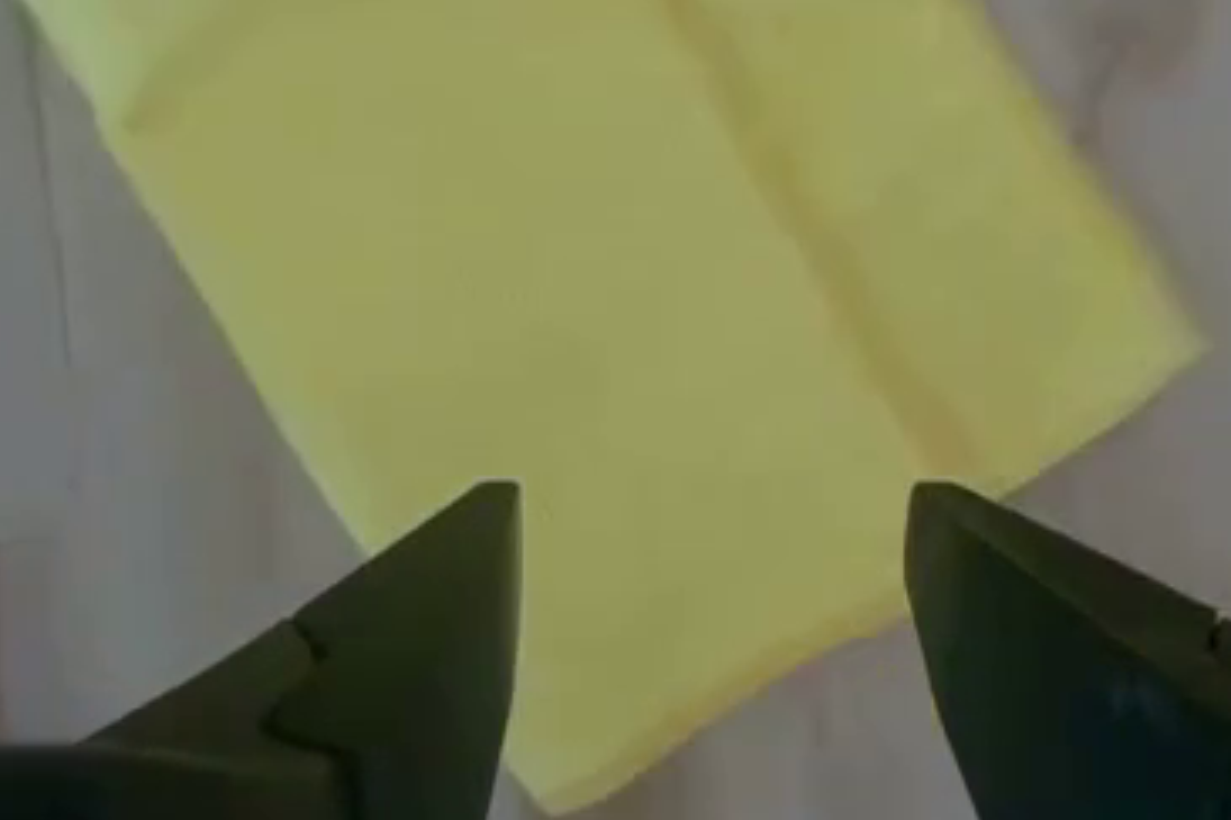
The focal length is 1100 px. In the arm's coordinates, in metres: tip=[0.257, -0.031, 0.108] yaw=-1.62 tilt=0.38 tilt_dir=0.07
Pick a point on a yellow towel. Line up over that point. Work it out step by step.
Yellow towel: at (649, 237)
Spot straight below the gripper: (691, 435)
Gap right in the image: about -0.009 m
Gap up in the image: about 0.041 m
Image right, in the arm's axes = (cos(yaw), sin(yaw)) = (cos(-1.62), sin(-1.62)) = (-0.049, -0.999)
Image up, in the arm's axes = (-sin(yaw), cos(yaw)) = (0.999, -0.049)
Move = gap right * image right + gap up * image up = -0.009 * (-0.049, -0.999) + 0.041 * (0.999, -0.049) = (0.041, 0.007) m
Goal = tip + move = (0.257, -0.031) + (0.041, 0.007) = (0.298, -0.024) m
Length of the move = sqrt(0.041^2 + 0.007^2) = 0.042 m
Lined up before the move (within 0.02 m)? 0.042 >= 0.02, so no
